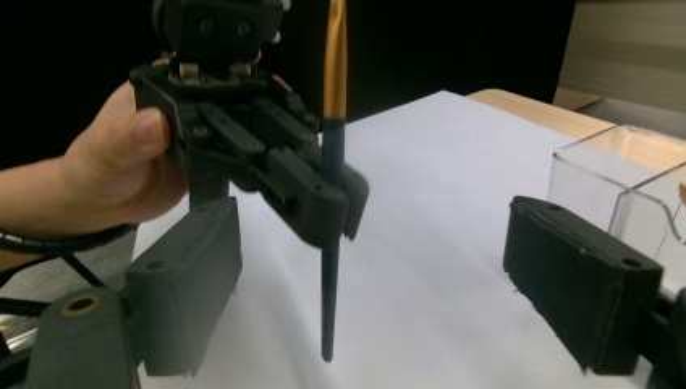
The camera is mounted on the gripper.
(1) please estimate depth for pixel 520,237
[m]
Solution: About 0.090 m.
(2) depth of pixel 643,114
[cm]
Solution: About 152.6 cm.
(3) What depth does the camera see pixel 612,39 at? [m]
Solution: About 1.278 m.
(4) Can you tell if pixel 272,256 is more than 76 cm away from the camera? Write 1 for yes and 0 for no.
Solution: 0
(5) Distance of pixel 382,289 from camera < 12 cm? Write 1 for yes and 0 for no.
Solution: 0
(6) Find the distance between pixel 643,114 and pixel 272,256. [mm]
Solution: About 1874 mm.
